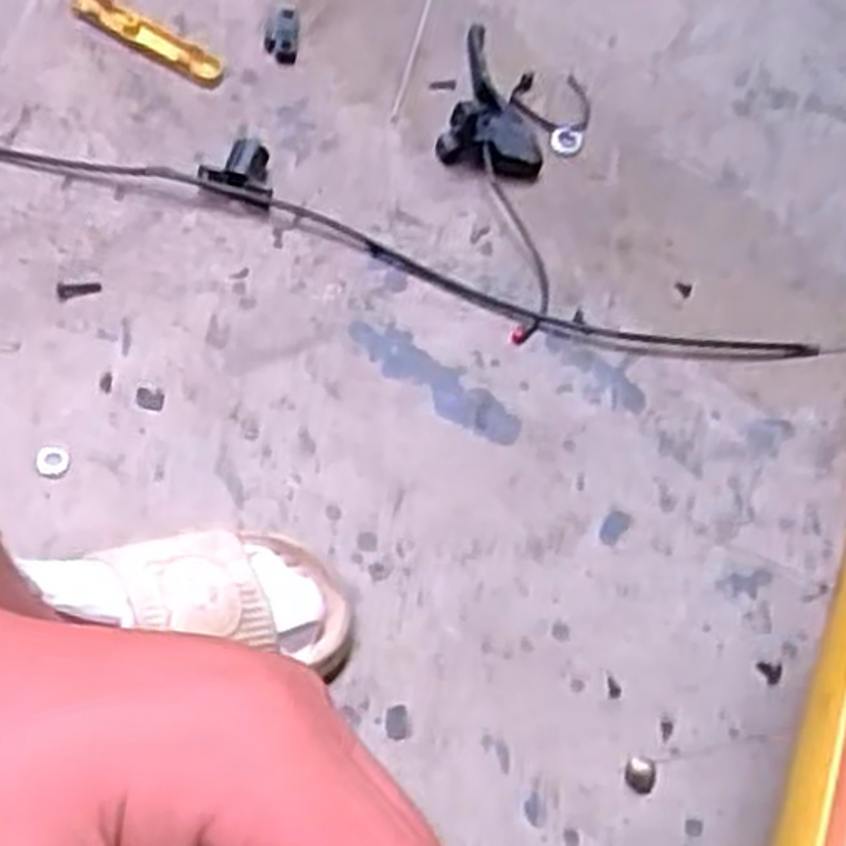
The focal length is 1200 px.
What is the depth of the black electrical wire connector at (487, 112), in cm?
95.1
